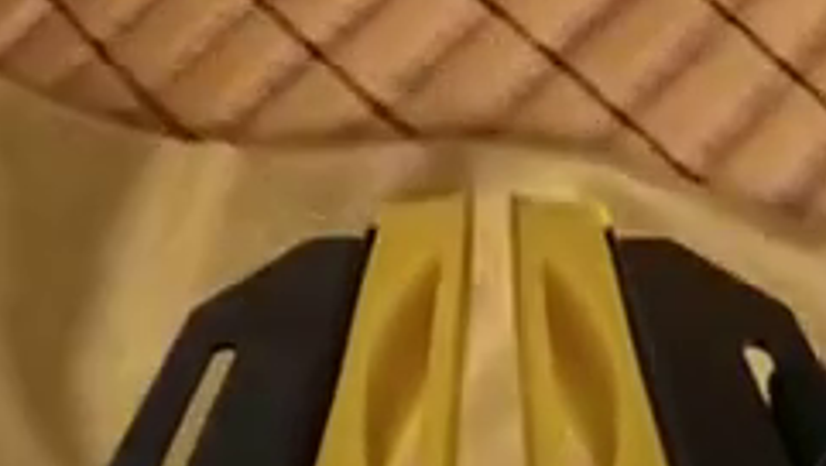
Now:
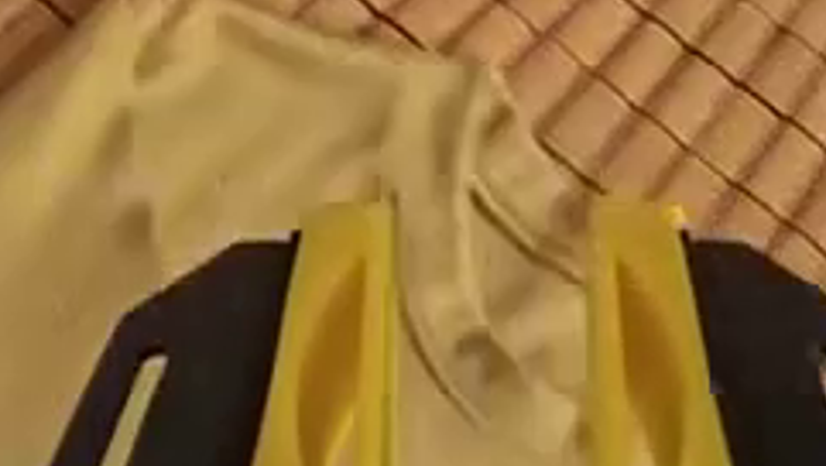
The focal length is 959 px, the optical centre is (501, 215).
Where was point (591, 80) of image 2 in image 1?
out of view
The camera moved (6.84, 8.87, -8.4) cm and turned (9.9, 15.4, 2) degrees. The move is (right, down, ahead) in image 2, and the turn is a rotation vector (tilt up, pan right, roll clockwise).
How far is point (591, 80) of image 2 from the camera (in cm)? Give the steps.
In image 1: out of view, so can't triangulate
Depth by eye ≈ 34.6 cm
